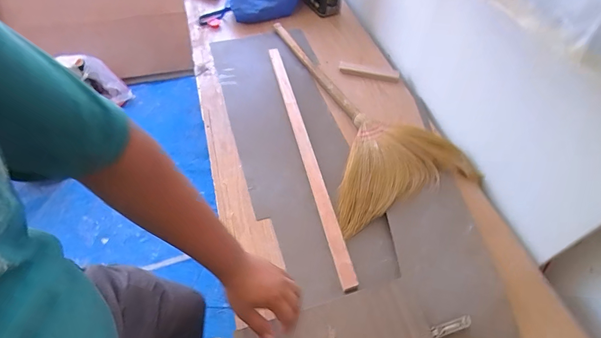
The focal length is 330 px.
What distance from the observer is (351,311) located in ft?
1.91

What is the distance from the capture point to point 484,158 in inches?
66.51

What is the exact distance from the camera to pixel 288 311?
49.4 cm

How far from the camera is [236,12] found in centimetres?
121.3

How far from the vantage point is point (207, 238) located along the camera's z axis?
0.46 metres

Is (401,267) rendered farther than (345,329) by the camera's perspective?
Yes

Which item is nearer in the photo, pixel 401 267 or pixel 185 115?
pixel 401 267

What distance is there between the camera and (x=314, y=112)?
1.00 m

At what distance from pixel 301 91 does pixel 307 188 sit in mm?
400

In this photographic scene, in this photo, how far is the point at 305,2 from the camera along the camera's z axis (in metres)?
1.30

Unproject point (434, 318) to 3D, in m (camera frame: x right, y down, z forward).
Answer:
(0.235, 0.262, 0.570)

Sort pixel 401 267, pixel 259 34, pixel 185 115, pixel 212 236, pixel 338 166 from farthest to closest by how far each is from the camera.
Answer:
1. pixel 185 115
2. pixel 259 34
3. pixel 338 166
4. pixel 401 267
5. pixel 212 236

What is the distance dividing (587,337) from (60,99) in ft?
2.80

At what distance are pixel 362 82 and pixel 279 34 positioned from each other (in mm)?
368

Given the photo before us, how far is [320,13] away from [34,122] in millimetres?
1182

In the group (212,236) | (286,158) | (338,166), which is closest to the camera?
(212,236)

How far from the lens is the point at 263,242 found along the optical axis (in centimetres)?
71.1

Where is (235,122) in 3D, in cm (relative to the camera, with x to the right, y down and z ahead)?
(-19.6, -14.1, 102.3)

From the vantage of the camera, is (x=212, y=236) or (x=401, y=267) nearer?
(x=212, y=236)

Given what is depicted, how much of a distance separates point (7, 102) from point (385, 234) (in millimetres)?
619

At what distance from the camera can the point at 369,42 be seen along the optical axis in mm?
1193

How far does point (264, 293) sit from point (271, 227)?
0.849ft

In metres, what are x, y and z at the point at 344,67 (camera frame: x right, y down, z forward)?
(0.143, -0.325, 1.064)
